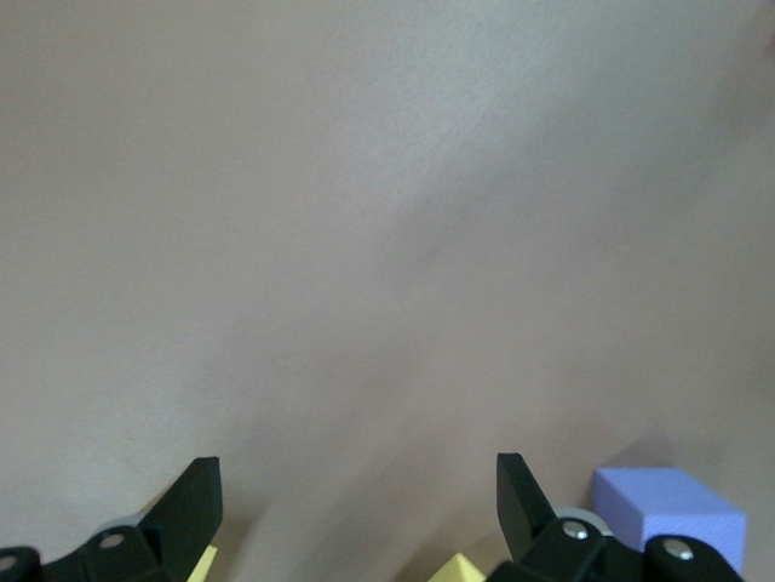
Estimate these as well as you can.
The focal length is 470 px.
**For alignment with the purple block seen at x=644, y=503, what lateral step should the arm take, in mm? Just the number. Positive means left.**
-163

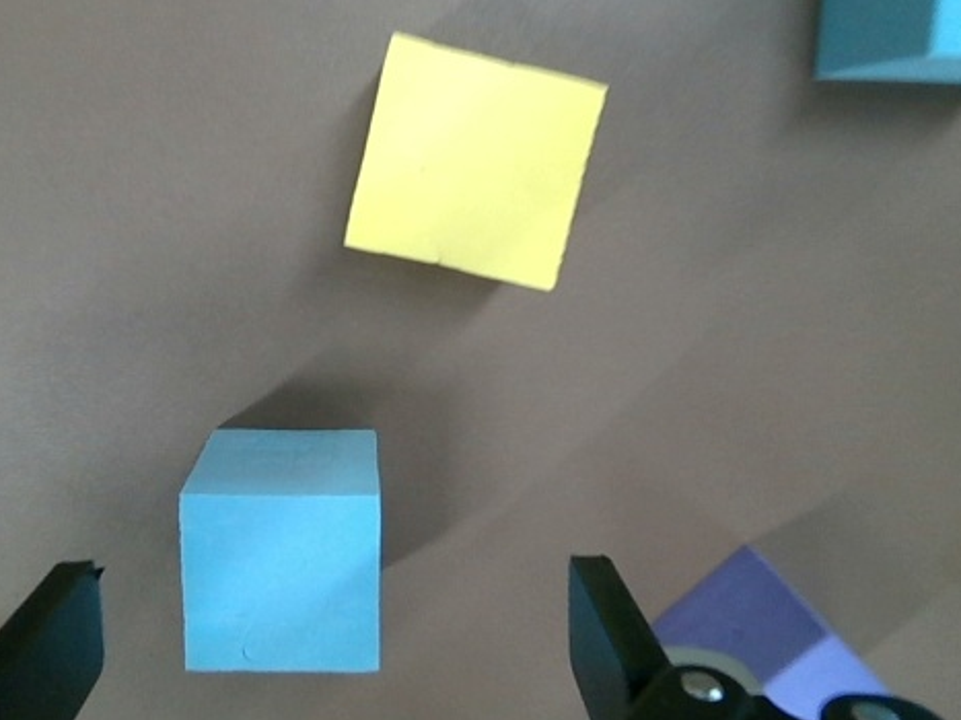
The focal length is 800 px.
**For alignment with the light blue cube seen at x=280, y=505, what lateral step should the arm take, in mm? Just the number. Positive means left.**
20

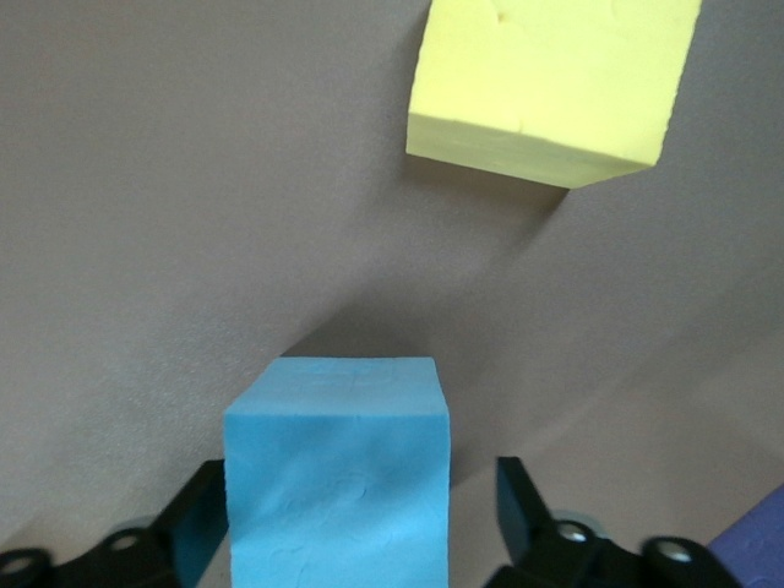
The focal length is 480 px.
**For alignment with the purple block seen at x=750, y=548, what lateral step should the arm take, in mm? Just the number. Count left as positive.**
-149

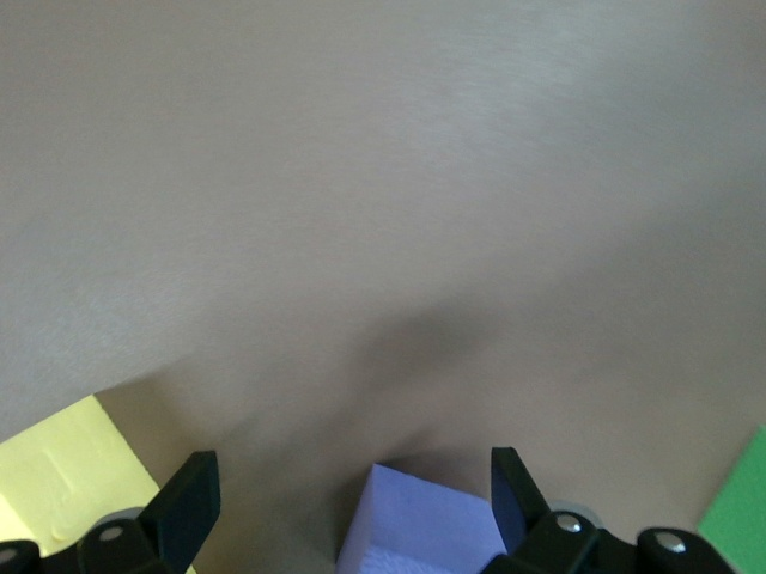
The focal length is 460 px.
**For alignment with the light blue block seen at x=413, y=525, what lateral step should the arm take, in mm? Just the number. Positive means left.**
-22

